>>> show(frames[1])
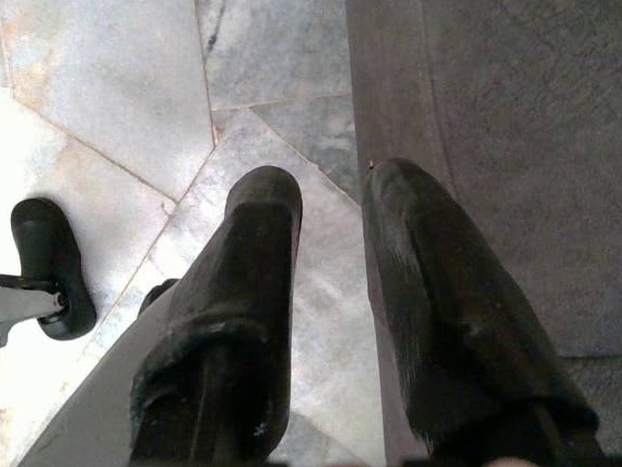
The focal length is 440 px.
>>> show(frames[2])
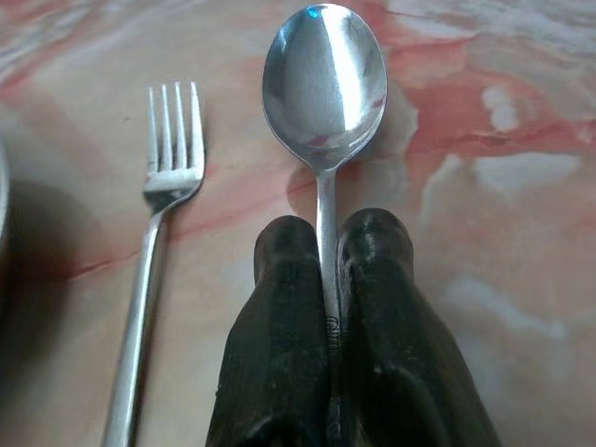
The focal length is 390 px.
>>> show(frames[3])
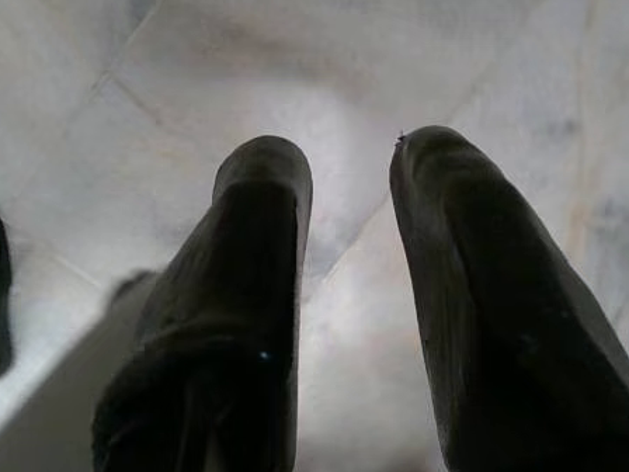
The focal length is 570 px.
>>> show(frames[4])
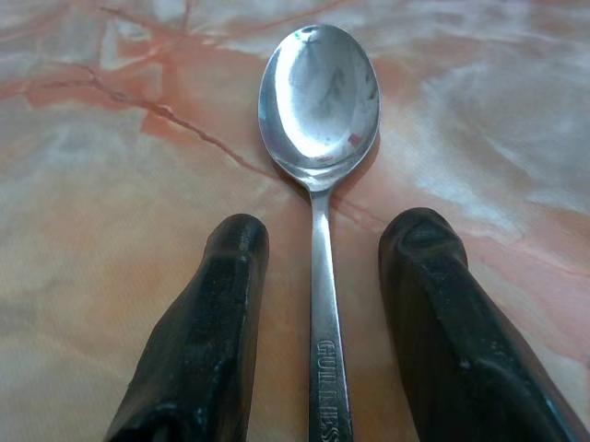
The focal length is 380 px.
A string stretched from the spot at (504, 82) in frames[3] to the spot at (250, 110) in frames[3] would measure 27.3 cm.
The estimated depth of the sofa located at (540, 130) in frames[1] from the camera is 18.7 cm.
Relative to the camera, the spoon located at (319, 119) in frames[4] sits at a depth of 11.2 cm.
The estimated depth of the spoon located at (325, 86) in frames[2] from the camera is 11.9 cm.
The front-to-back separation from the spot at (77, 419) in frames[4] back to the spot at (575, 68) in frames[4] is 2.6 cm.
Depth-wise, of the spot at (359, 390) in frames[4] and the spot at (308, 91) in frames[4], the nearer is the spot at (359, 390) in frames[4].
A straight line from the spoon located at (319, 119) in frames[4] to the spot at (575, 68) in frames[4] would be 8.1 cm long.
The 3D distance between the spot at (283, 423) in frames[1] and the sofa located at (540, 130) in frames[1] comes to 17.1 cm.
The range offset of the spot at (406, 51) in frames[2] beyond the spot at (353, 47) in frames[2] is 3.5 cm.
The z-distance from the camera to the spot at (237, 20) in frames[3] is 58.0 cm.
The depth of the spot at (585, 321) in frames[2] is 9.0 cm.
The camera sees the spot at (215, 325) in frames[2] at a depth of 10.1 cm.
